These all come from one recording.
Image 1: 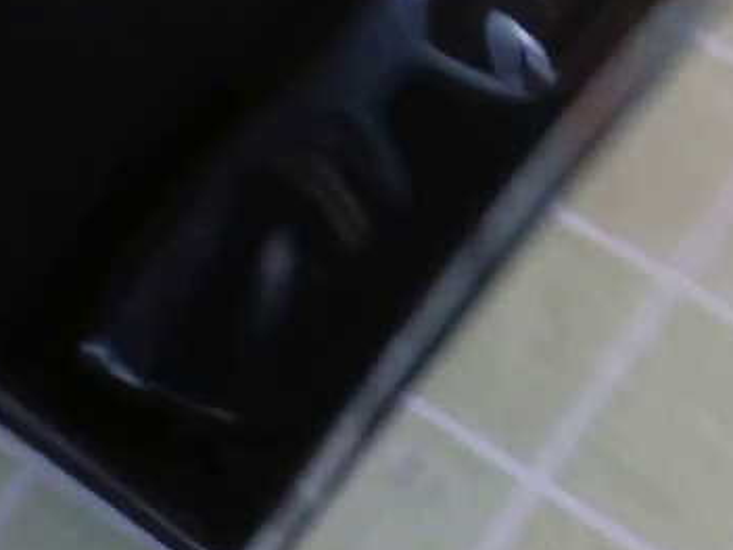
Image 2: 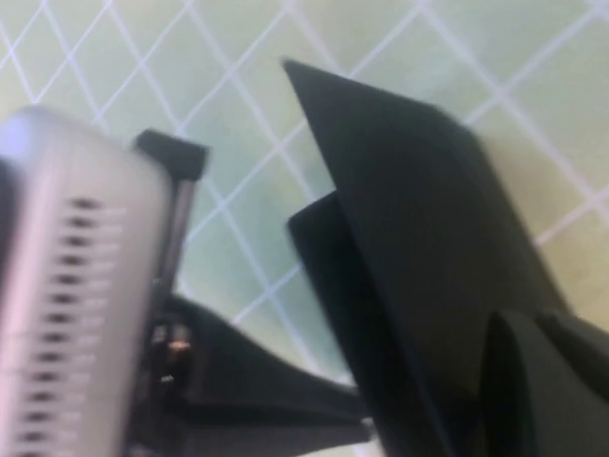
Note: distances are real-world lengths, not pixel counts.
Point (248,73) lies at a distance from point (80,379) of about 21.3 cm.
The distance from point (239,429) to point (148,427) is 2.4 cm.
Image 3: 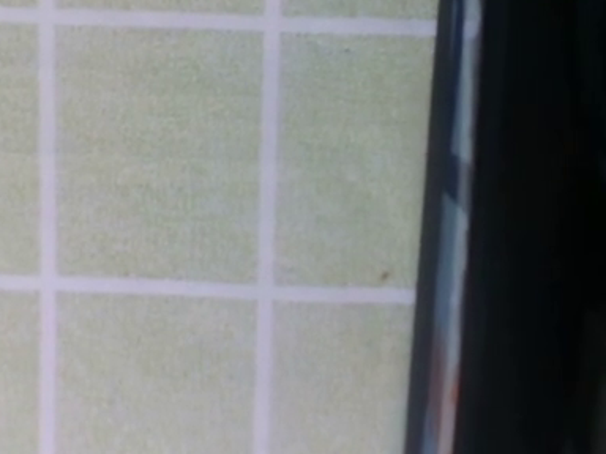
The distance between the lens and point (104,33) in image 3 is 17.1 cm.
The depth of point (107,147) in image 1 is 21.3 cm.
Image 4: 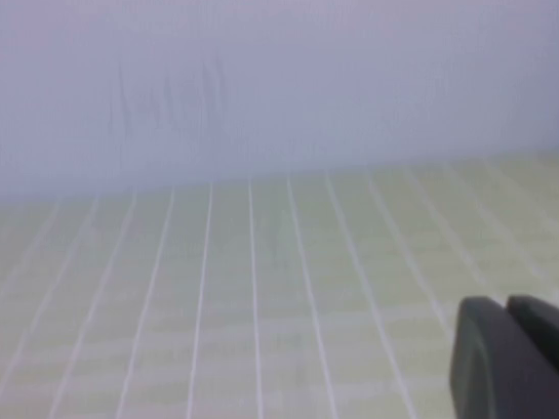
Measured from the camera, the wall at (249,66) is 70.8 cm away.
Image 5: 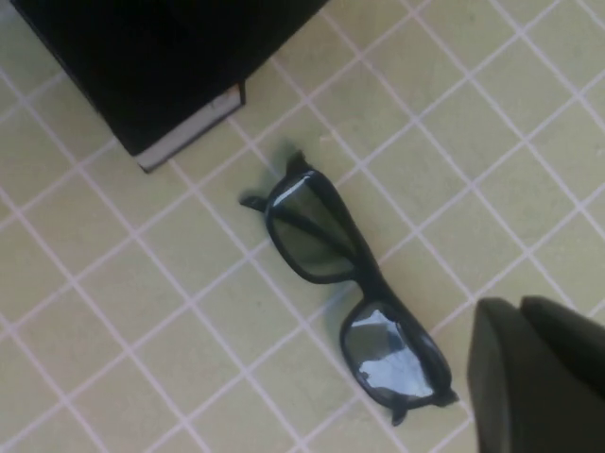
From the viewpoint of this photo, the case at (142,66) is 27.6 cm away.
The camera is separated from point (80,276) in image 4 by 58.6 cm.
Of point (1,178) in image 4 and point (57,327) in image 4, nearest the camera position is point (57,327) in image 4.
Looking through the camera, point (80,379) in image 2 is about 8.8 cm away.
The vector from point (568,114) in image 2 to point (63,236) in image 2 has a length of 16.8 cm.
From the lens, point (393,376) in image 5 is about 30.1 cm away.
